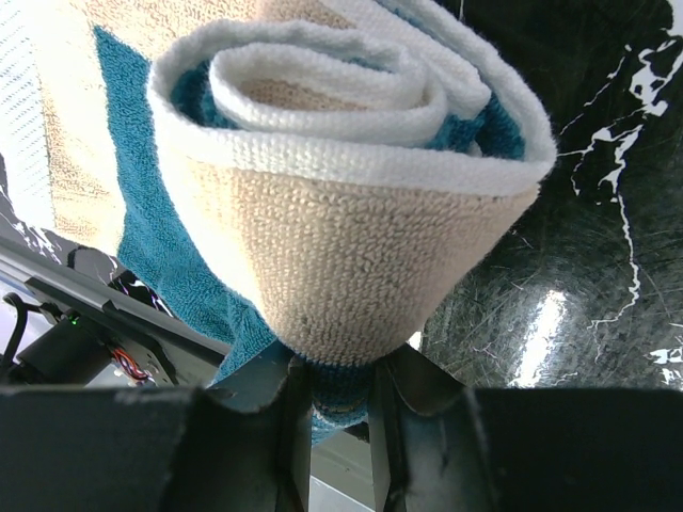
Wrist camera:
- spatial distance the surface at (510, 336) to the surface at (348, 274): 10.1 cm.
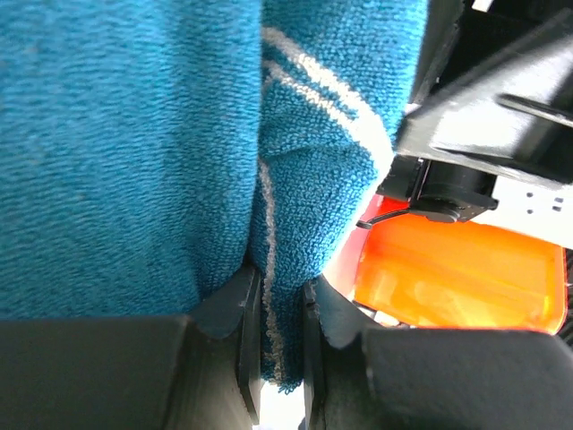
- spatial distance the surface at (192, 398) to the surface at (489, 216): 42.3 cm.
